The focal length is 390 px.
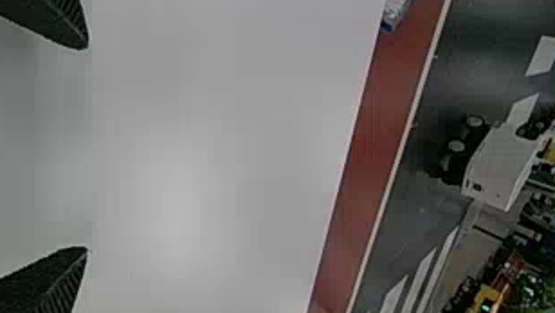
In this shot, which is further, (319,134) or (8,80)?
(319,134)

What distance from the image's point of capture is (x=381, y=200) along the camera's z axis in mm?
3083

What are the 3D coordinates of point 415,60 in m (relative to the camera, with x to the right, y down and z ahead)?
(0.884, -0.626, 2.589)

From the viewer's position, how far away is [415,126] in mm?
3054

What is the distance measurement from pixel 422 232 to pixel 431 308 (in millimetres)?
2746

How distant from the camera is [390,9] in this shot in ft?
5.973

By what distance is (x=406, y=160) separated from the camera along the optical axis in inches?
125.08

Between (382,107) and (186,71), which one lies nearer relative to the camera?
(186,71)

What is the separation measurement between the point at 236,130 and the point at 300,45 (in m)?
0.087

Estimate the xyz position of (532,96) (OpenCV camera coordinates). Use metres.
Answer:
(4.050, -0.970, 6.537)

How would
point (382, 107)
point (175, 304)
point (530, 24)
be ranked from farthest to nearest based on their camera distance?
point (530, 24) > point (382, 107) > point (175, 304)

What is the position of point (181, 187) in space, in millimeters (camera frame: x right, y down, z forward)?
(-69, 22, 275)

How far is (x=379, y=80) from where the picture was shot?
2293 millimetres

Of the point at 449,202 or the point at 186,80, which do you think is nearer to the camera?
the point at 186,80

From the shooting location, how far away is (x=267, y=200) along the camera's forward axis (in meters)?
0.367

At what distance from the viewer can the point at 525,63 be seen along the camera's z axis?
5315 millimetres

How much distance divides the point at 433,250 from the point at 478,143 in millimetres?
1909

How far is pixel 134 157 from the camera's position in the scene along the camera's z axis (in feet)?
0.768

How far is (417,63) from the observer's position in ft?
8.632

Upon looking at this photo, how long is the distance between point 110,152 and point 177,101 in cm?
5.2

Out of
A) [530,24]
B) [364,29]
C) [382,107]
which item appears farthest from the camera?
[530,24]

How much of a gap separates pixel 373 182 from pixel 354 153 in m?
0.507

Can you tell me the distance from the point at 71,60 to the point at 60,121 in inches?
1.26
